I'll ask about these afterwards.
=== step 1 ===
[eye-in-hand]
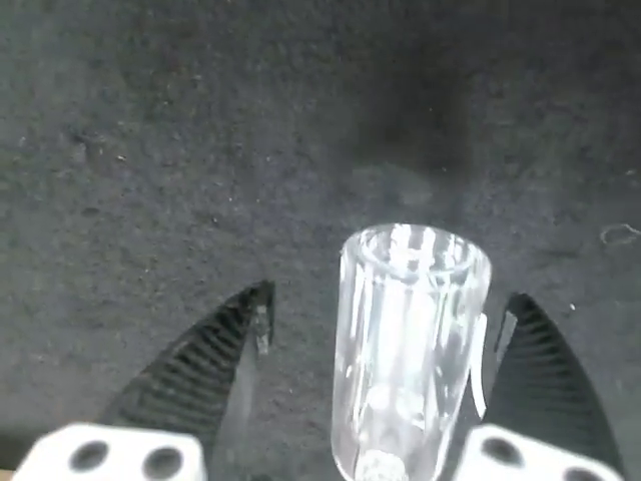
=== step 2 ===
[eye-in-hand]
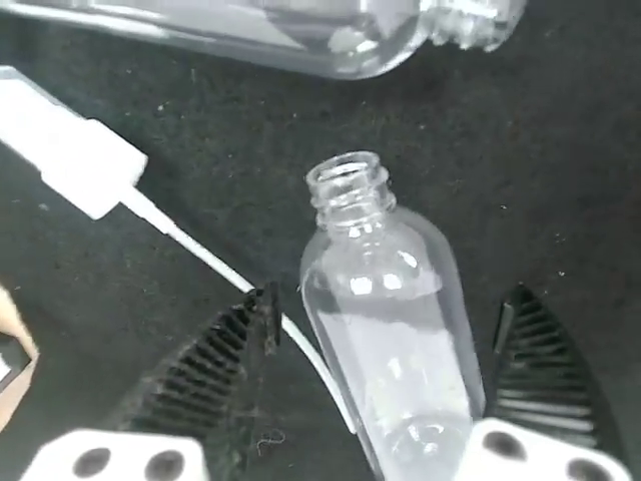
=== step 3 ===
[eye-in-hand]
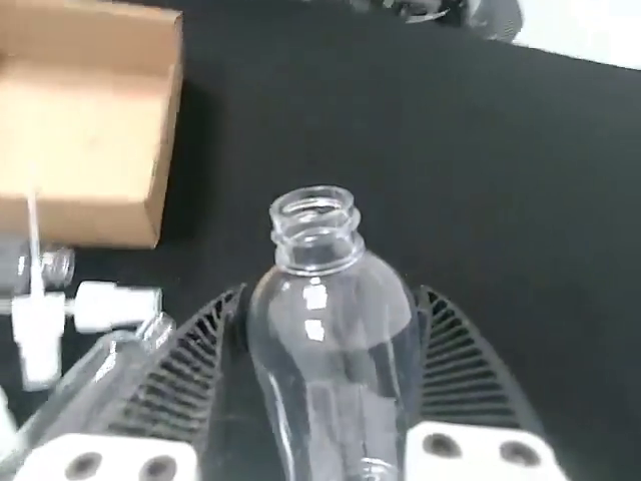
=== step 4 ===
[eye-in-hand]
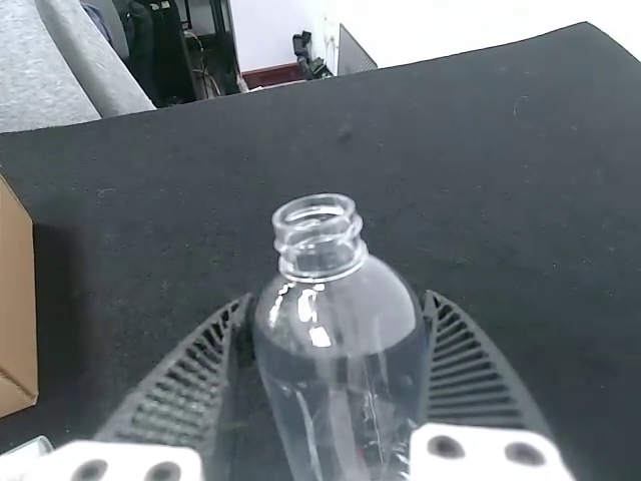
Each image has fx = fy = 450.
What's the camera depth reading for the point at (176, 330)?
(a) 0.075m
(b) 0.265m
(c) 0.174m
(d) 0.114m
b
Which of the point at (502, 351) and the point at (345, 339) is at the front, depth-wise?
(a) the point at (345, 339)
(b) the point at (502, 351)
a
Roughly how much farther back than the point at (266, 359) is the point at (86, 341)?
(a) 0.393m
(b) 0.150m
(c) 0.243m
b
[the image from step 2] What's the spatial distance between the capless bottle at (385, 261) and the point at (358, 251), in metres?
0.008m.
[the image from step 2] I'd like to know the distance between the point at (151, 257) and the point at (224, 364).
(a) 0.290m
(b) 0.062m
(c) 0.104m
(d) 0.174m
b
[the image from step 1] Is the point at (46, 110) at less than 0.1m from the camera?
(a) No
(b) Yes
a
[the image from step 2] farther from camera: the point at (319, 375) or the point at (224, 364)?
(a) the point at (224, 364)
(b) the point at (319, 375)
b
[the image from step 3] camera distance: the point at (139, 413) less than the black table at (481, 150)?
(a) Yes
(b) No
a
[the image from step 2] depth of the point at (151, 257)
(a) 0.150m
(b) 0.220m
a
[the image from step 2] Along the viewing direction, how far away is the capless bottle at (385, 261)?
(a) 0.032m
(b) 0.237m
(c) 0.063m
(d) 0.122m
d
